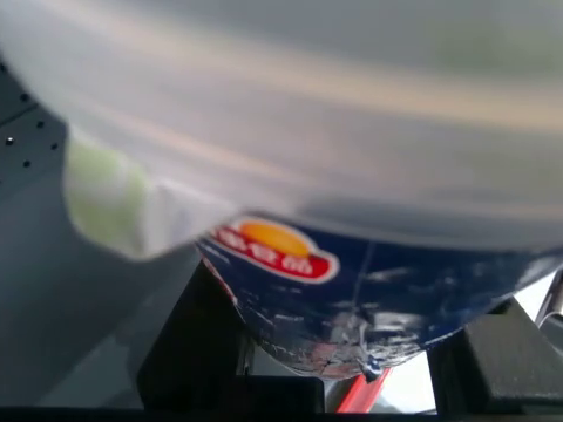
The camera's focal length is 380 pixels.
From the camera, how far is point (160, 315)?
roughly 25.0 cm
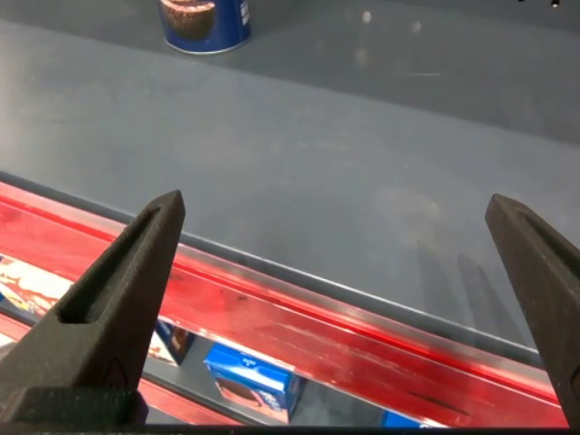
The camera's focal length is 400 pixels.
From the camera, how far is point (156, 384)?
roughly 55.1 cm
